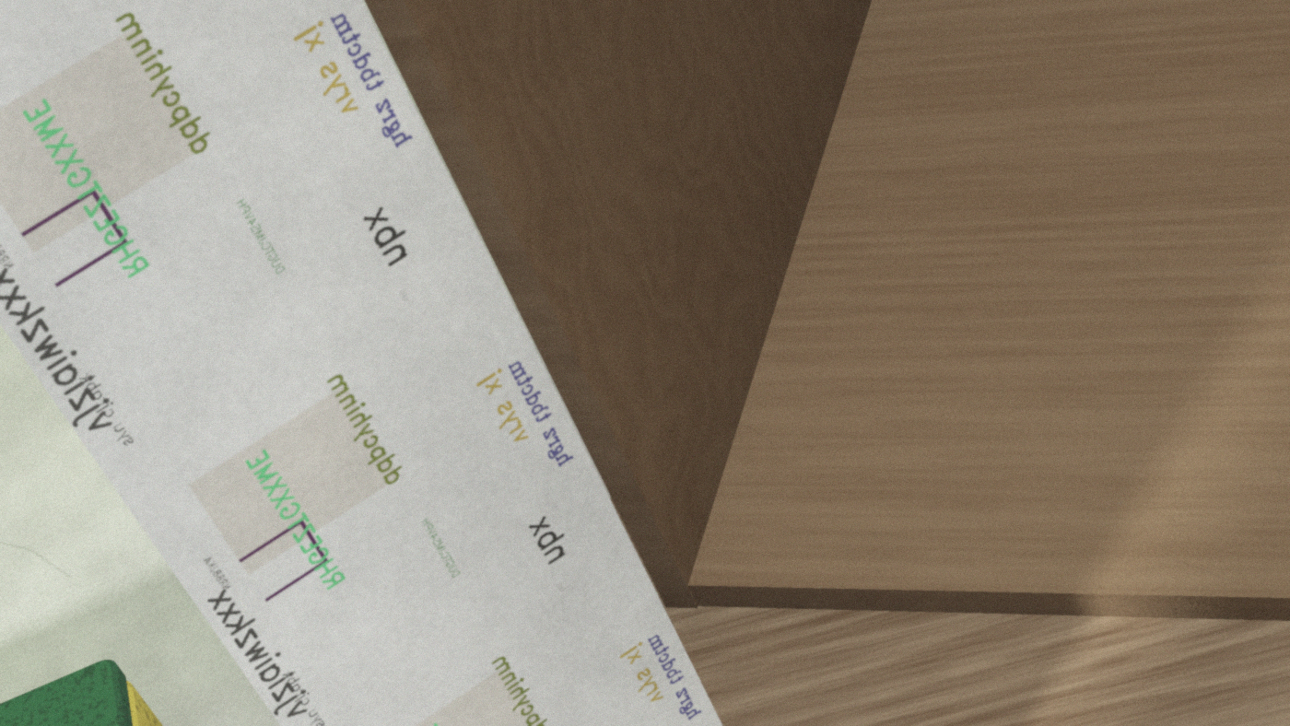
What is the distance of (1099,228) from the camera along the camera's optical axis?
54.0cm

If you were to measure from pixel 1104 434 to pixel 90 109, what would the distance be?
0.886 ft

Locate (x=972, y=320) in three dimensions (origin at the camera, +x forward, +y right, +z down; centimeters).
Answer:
(53.3, 6.8, -0.9)

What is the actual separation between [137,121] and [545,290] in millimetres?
173

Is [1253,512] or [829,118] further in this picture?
[829,118]

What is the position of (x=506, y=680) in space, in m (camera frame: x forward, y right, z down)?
(0.357, -0.019, 0.044)

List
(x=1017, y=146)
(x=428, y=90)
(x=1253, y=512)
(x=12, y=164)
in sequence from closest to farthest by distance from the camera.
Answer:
(x=12, y=164) → (x=428, y=90) → (x=1253, y=512) → (x=1017, y=146)

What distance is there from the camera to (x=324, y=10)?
28.8 centimetres

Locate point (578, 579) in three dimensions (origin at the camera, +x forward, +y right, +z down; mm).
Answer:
(354, -9, 30)

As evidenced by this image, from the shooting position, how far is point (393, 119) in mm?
300

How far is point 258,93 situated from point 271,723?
0.860ft

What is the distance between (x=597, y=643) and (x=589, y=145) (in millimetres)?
133

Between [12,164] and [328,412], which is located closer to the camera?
[12,164]

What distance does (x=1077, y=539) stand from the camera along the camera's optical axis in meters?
0.485

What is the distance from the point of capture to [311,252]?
0.997ft

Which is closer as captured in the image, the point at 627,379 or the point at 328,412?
the point at 328,412

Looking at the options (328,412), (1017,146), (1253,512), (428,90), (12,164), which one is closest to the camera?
(12,164)

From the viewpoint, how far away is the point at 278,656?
0.334 meters

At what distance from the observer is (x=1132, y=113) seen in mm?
561

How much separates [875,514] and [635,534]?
4.8cm

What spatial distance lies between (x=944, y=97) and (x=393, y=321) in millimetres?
292

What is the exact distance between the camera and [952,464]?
50.8 centimetres

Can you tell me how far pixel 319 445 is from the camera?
319mm
